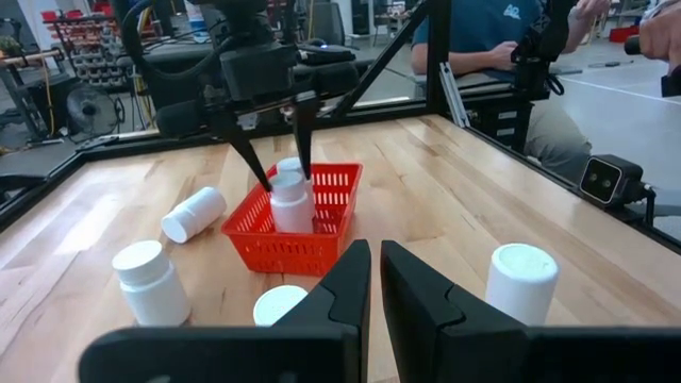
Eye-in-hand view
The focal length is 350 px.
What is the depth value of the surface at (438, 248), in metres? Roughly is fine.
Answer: 0.37 m.
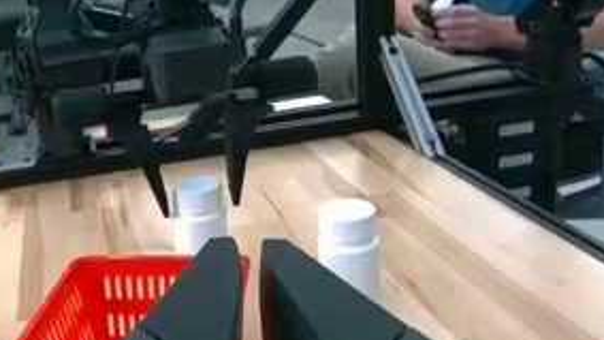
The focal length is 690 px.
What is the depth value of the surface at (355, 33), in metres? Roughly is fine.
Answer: 0.90 m.
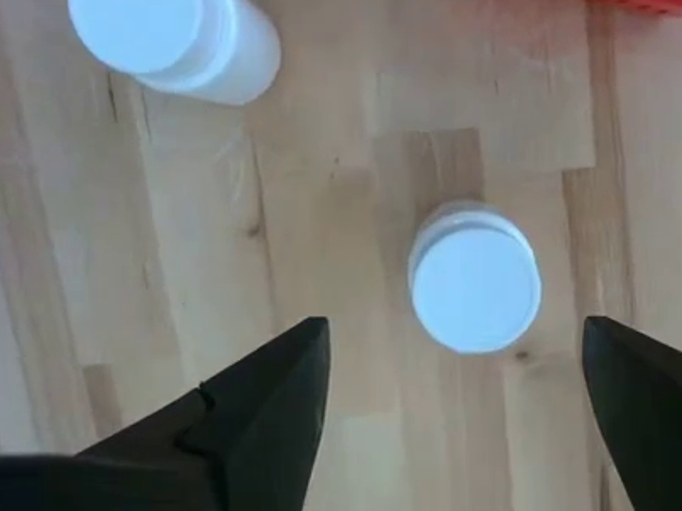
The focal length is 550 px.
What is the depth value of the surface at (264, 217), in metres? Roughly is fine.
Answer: 0.23 m.
